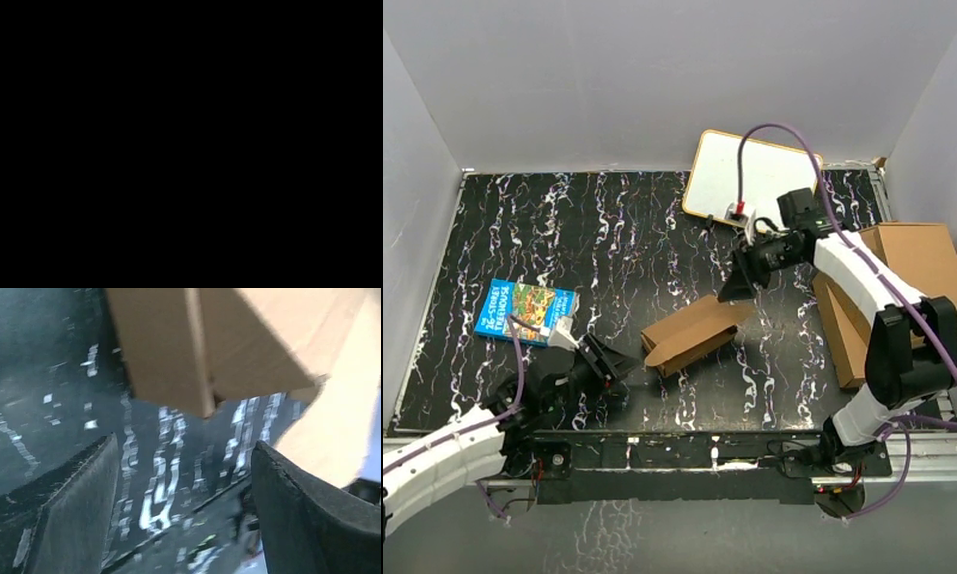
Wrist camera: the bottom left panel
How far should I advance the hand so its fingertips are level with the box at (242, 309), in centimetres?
5.3 centimetres
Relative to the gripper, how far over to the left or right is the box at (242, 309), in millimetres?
right: 26 millimetres
